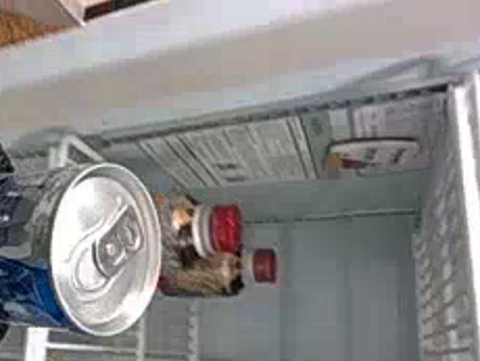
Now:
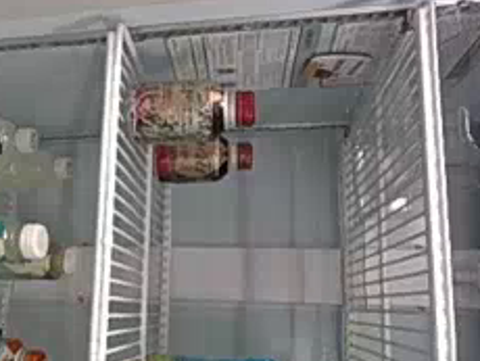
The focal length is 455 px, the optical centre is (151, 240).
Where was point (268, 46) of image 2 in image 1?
[266, 140]
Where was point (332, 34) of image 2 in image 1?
[348, 120]
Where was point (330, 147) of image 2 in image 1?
[402, 238]
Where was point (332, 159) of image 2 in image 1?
[404, 254]
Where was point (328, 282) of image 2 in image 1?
out of view
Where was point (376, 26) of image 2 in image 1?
[409, 105]
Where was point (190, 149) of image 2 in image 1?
hidden
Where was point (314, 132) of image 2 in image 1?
[374, 220]
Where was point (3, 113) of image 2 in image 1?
hidden
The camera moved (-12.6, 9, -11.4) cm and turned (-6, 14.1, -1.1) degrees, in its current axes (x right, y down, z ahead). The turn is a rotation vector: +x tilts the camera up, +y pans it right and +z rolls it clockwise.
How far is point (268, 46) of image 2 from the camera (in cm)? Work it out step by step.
Same point in image 1: (266, 140)
Lens distortion: small
With the camera's turn undone = (266, 140) rotated by (6, -14.1, 1.1) degrees = (155, 94)
Parallax in x = 155 − 268 = -113 px
Pixels from centre = 155 − 151 = 4 px
Depth = (focal length × move right − pixels from centre × move ahead) / parallax = (455 × (-12.6) − 4 × (-11.4)) / (-113) = (-5733 − (-45.6)) / (-113) = -5687.4 / (-113) = 50.3 cm
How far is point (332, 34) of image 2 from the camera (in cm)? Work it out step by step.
Same point in image 1: (348, 120)
Lens distortion: small
With the camera's turn undone = (348, 120) rotated by (6, -14.1, 1.1) degrees = (232, 81)
Parallax in x = 232 − 332 = -100 px
Pixels from centre = 232 − 151 = 81 px
Depth = (focal length × move right − pixels from centre × move ahead) / parallax = (455 × (-12.6) − 81 × (-11.4)) / (-100) = (-5733 − (-923.4)) / (-100) = -4809.6 / (-100) = 48.1 cm
